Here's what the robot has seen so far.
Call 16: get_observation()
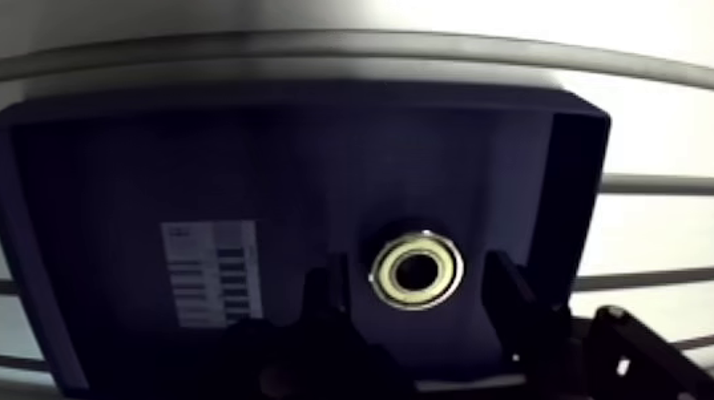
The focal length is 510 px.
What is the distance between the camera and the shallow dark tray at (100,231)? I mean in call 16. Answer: 178 millimeters.
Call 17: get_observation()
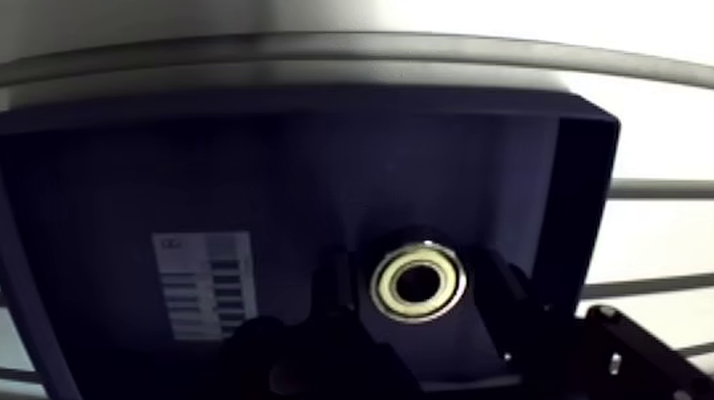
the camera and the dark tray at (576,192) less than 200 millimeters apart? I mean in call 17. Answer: Yes.
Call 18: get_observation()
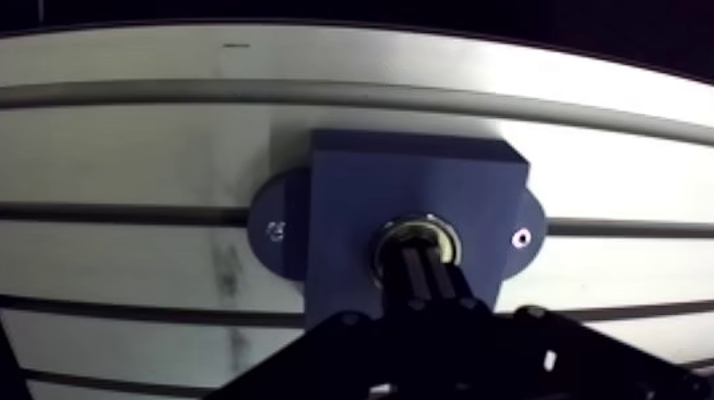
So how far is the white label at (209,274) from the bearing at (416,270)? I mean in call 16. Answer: 79 millimeters.
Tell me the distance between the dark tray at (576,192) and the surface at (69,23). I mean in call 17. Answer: 180 millimeters.
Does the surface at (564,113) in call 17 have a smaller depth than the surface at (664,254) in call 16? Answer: Yes.
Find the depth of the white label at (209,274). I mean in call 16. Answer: 190 millimeters.
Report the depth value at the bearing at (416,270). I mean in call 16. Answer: 190 millimeters.
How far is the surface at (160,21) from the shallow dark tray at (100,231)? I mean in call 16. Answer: 83 millimeters.
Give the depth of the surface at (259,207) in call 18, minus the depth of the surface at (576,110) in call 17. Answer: 43 millimeters.
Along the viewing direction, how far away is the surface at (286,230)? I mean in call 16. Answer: 185 millimeters.
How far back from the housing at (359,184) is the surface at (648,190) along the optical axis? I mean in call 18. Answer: 41 millimeters.
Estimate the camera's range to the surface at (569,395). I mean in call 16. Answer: 91 millimeters.
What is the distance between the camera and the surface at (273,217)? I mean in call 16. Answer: 182 millimeters.
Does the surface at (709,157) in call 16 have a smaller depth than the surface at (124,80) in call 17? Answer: No.
